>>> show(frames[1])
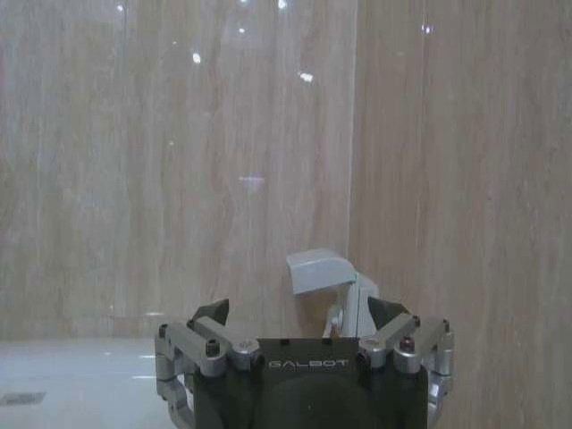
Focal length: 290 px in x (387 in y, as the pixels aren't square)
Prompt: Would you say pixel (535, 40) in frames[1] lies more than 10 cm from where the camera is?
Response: Yes.

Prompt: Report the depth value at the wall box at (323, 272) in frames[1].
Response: 48.0 cm.

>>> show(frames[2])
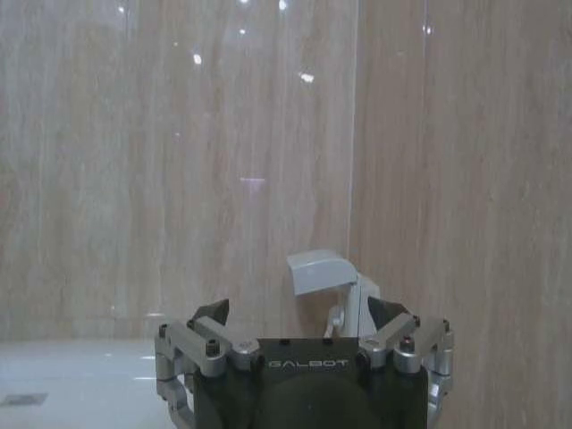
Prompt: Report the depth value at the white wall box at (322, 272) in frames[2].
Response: 46.6 cm.

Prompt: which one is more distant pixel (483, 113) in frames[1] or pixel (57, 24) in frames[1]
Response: Pixel (57, 24) in frames[1].

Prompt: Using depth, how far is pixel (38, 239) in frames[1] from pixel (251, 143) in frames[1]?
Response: 42.0 cm.

